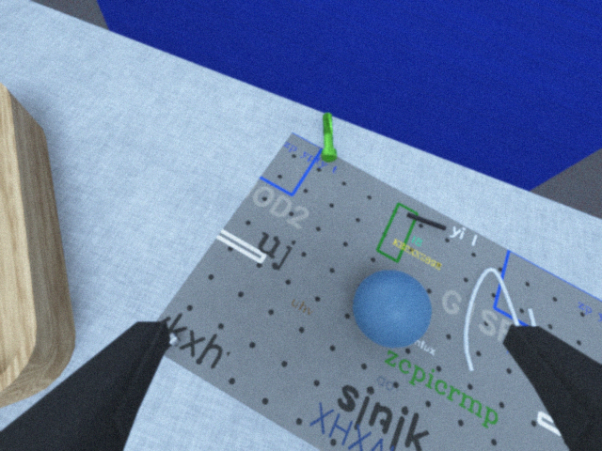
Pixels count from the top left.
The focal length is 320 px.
nearer to lens (the bolt at column 327, row 139 / the ball at column 392, row 308): the ball
depth order the spot at column 532, row 435 vs the spot at column 430, row 145 - farther: the spot at column 430, row 145
estimated depth of the spot at column 463, row 21: 518 mm
estimated depth of the spot at column 64, row 346: 212 mm
lens-to-spot at column 82, row 275 distance: 244 mm
depth of the spot at column 354, row 378: 246 mm
